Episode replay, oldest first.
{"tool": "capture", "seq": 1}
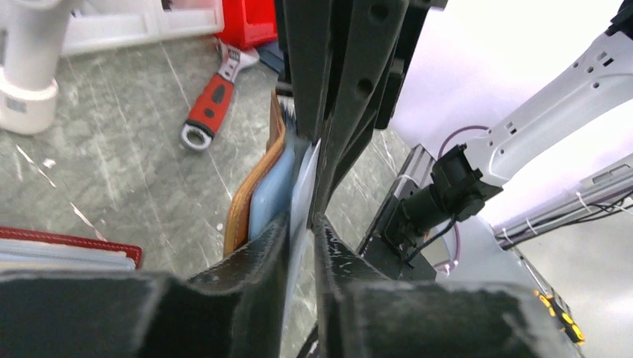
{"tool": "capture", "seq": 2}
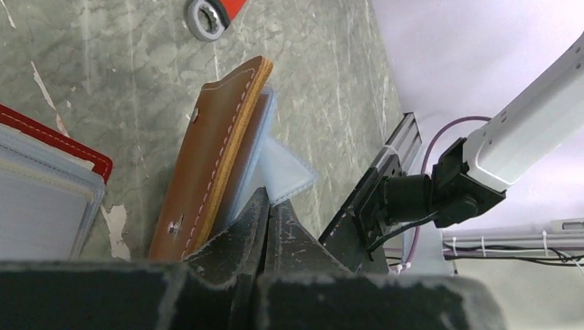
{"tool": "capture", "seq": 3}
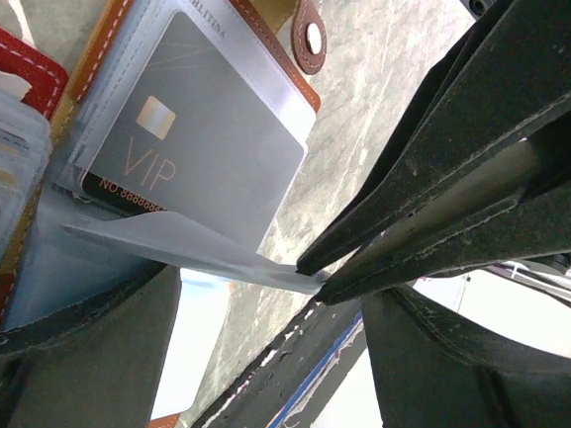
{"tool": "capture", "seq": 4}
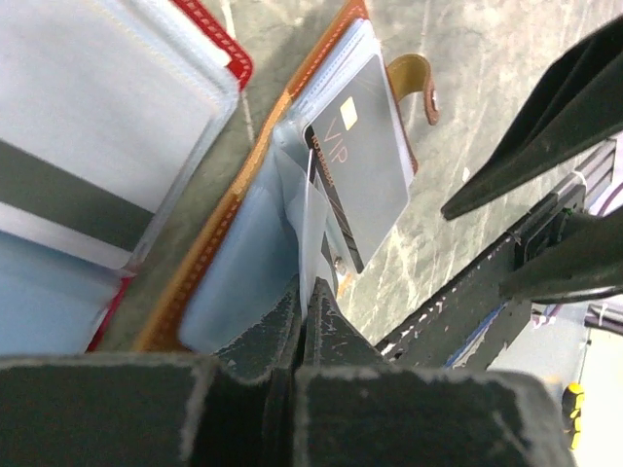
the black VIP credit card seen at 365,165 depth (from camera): 18.3cm
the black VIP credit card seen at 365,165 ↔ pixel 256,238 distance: 6.5cm
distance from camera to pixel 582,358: 75.2cm
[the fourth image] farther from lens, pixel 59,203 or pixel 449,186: pixel 449,186
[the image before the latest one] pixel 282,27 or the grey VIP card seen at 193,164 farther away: pixel 282,27
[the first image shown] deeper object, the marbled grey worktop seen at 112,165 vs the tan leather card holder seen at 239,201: the marbled grey worktop
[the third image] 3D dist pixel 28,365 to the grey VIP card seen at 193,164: 8.5cm
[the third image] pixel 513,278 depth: 72.3cm
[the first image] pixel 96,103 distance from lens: 29.9cm
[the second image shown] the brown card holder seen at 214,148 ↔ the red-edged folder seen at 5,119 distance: 9.8cm
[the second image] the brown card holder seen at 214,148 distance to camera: 14.7cm
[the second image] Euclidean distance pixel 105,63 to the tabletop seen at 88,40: 1.5cm
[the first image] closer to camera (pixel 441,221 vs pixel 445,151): pixel 441,221
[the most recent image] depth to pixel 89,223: 11.2cm
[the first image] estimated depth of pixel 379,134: 66.2cm
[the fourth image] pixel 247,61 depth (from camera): 14.5cm
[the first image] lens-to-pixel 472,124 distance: 71.0cm
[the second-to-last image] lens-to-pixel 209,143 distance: 14.3cm
